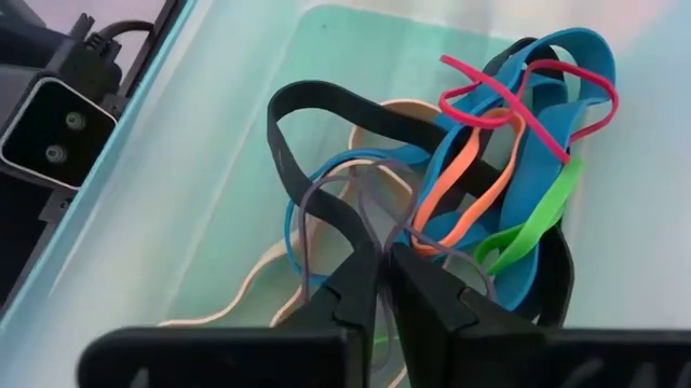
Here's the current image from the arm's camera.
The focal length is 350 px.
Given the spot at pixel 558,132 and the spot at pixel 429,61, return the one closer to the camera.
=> spot at pixel 558,132
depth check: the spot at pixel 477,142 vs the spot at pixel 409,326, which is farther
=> spot at pixel 477,142
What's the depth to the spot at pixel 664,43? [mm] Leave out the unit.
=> 187
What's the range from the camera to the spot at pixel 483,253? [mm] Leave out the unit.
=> 127
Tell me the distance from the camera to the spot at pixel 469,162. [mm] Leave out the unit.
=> 132
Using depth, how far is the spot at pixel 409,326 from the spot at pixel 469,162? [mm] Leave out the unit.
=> 72
